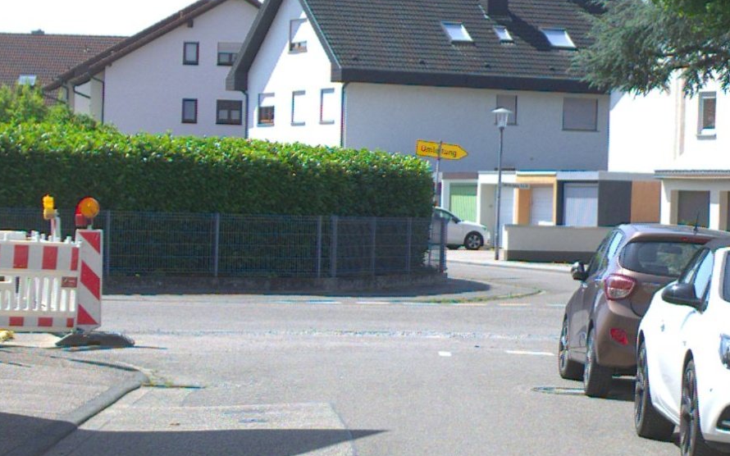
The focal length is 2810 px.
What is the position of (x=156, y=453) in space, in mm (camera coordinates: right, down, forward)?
(-1331, 1430, 17957)

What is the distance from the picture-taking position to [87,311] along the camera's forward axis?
30.3 meters

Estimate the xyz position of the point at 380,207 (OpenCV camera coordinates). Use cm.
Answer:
(29, -37, 5010)

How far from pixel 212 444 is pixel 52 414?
200 cm

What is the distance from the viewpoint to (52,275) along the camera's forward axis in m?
30.0

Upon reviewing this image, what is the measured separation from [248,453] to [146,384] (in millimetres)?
6900

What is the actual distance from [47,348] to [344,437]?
9.99 meters

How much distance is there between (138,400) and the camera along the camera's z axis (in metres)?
22.6

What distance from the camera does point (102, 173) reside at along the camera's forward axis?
45.2 m

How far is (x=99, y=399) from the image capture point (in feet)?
72.2

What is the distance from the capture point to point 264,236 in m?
47.3

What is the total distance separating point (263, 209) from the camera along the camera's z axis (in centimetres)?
4716

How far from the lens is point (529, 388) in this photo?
80.4 ft

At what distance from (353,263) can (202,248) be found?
3485mm

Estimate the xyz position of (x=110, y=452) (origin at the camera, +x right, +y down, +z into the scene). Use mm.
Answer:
(-1633, 1434, 18081)

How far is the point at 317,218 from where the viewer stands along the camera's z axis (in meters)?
48.0
